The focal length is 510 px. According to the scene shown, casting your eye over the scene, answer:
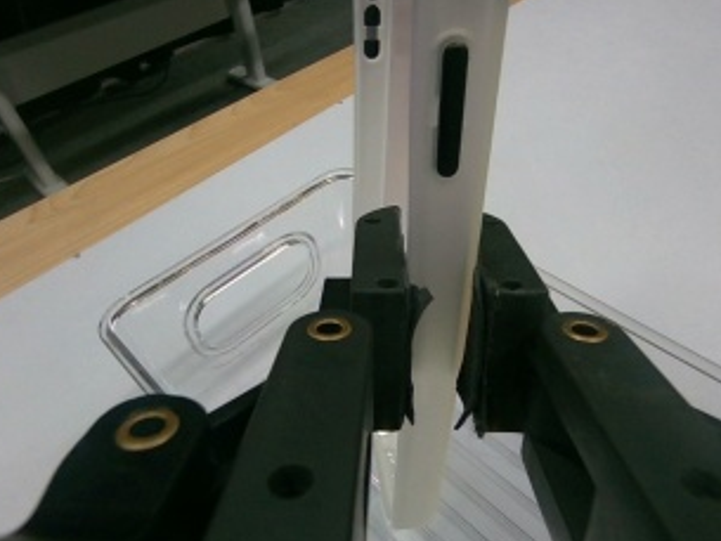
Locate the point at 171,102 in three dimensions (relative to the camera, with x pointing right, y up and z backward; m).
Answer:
(-0.638, 0.569, -1.775)

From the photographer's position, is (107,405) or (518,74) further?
(518,74)

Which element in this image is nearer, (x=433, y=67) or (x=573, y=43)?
(x=433, y=67)

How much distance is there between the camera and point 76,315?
25.3 centimetres

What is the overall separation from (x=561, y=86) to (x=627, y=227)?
0.156 meters

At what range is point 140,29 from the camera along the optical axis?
5.055 ft

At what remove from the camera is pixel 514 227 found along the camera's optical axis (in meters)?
0.268

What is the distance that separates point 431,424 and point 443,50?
0.066 meters

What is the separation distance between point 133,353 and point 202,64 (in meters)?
1.976

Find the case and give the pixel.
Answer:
[433,225]

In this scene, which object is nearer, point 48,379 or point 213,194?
point 48,379

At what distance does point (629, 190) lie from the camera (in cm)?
28.1

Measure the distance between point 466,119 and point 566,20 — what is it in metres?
0.465

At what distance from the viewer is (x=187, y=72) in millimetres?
1932

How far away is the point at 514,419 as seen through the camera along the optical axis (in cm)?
9.0

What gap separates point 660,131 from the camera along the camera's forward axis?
1.045ft

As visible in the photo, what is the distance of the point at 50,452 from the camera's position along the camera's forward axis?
0.670 feet

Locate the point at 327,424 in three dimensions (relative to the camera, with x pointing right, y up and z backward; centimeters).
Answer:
(-0.4, -1.8, -6.0)
